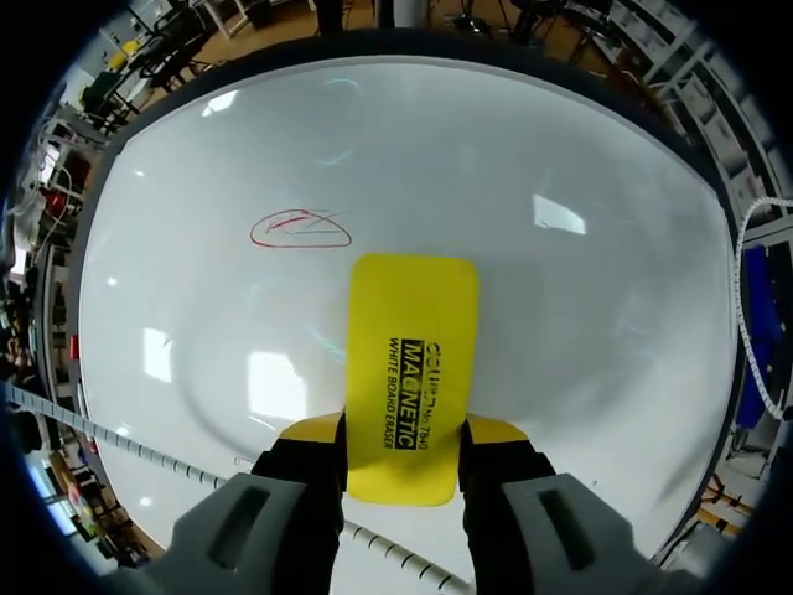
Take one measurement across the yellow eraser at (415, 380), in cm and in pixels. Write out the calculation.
True size ≈ 4.3 cm
Opposite edges: (347, 377), (470, 383)
Apparent size = √((470 - 347)² + (383 - 377)²) = 123 px
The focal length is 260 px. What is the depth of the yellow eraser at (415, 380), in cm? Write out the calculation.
Distance = focal length · true size / apparent size = 260 · 4.3 / 123 = 9.1 cm
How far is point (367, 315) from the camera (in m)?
0.089
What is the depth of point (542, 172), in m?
0.126
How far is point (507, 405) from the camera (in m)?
0.118
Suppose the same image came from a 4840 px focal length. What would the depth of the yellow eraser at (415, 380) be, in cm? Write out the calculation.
Distance = focal length · true size / apparent size = 4840 · 4.3 / 123 = 169.2 cm
